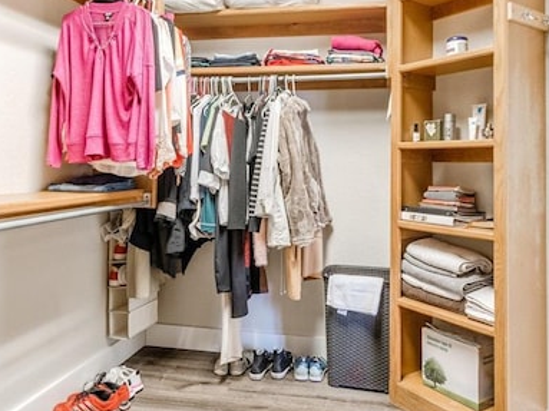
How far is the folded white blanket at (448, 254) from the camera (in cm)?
198.1
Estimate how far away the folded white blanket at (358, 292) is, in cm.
229.9
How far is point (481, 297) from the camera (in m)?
1.820
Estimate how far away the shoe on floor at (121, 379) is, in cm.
222.9
